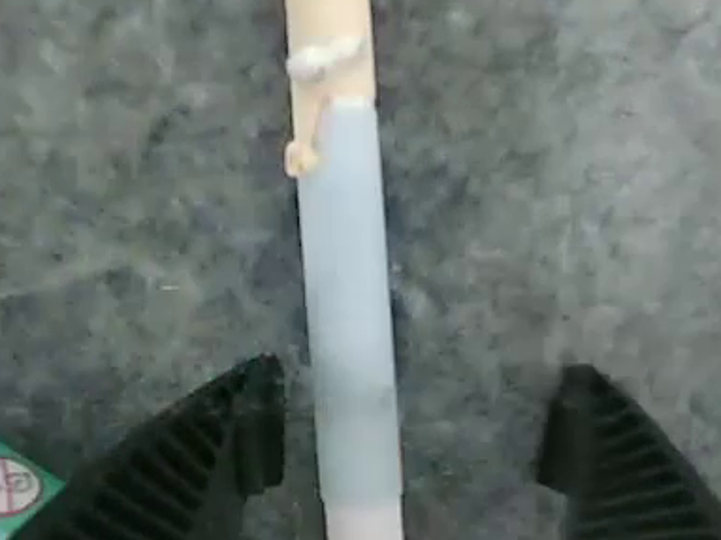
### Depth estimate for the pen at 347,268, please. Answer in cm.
12.7 centimeters

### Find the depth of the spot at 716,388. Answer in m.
0.133 meters

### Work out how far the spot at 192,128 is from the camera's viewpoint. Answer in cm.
13.8 centimeters

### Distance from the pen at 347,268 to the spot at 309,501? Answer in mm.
39 millimeters

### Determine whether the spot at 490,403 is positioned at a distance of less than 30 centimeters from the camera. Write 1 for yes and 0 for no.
1

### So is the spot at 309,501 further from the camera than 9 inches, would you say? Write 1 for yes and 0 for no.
0

